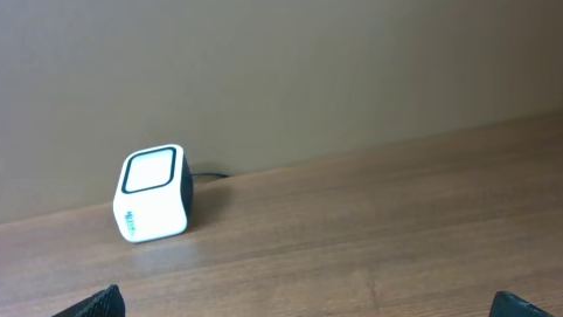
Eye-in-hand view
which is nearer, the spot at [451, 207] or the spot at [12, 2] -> the spot at [451, 207]
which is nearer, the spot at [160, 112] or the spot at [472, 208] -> the spot at [472, 208]
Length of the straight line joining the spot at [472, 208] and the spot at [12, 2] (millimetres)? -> 651 mm
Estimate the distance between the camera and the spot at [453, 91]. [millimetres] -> 597 mm
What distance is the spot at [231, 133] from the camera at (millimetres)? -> 618 mm
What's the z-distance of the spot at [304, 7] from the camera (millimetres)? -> 546 mm
